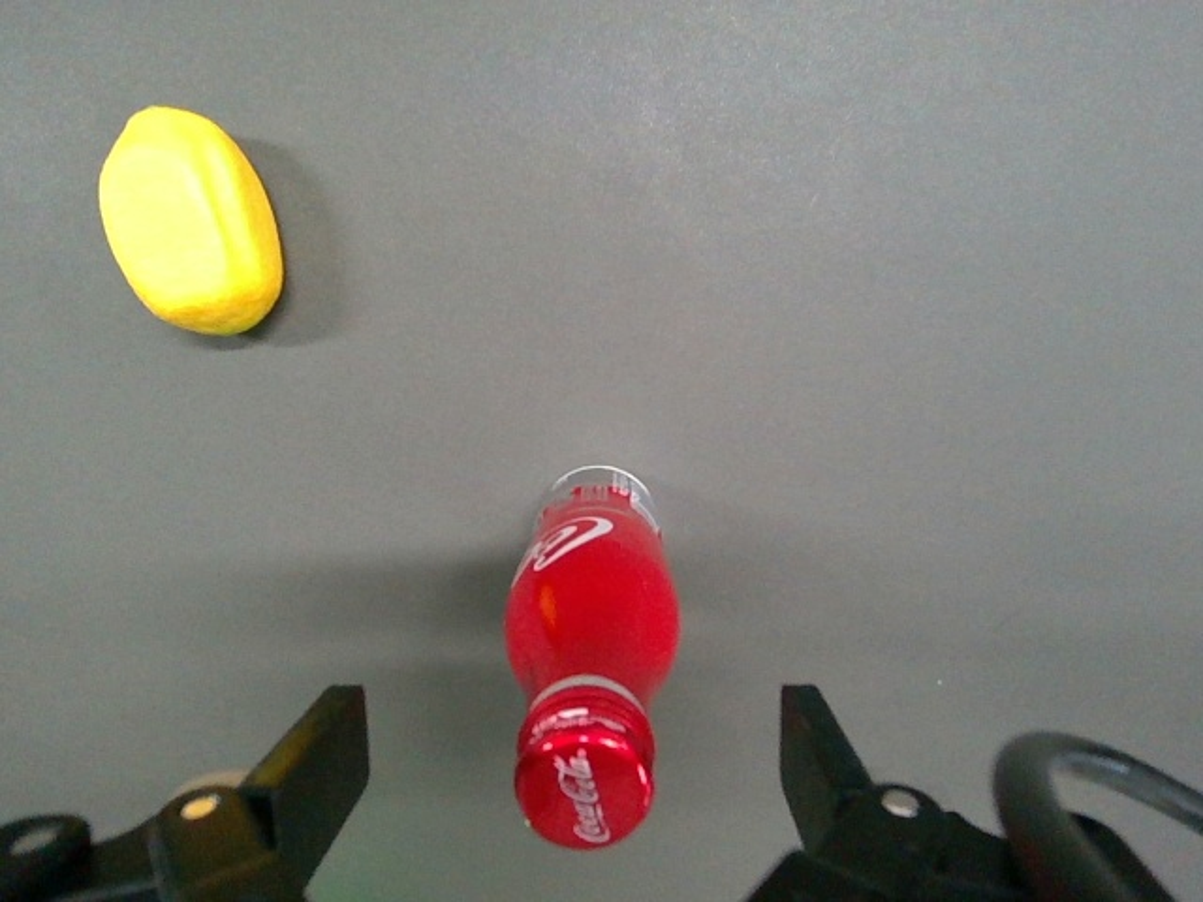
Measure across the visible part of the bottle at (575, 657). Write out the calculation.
Actual span ≈ 4.2 cm
Edge pixels: (510, 657), (671, 657)
Span in the image = 671 - 510 = 161 px
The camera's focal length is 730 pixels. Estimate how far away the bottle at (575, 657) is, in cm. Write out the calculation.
Depth = focal length * actual span / span in the image = 730 * 4.2 / 161 = 19.0 cm
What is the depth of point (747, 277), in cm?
29.6
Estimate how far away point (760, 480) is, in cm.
31.2
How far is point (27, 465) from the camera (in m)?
0.304
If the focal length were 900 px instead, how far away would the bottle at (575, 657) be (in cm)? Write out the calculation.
Depth = focal length * actual span / span in the image = 900 * 4.2 / 161 = 23.5 cm
